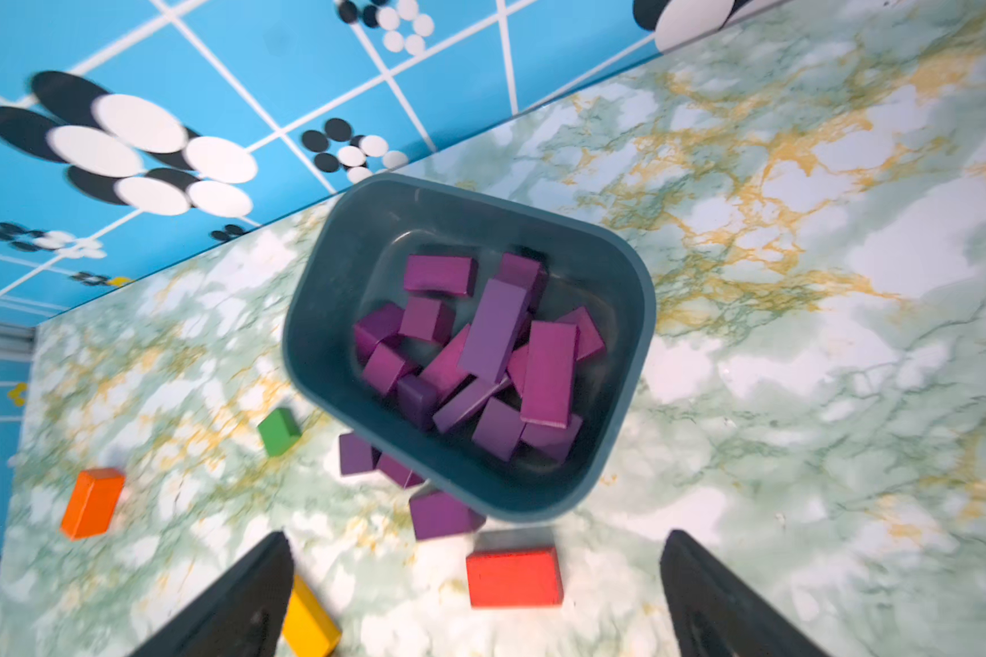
Determine if the end effector, advanced 0.21m along its pointing direction, would still be short of the purple cube located at (499, 426).
nope
Starting from the current fingertip position, how should the arm move in the gripper frame to reach the red block located at (515, 578)? Tell me briefly.
Looks like 0.030m to the right, 0.151m down and 0.092m forward.
What lateral offset do the fingertips have to make up to be aligned with the purple cube located at (499, 426)? Tell me briefly.
Estimate: 0.020m to the right.
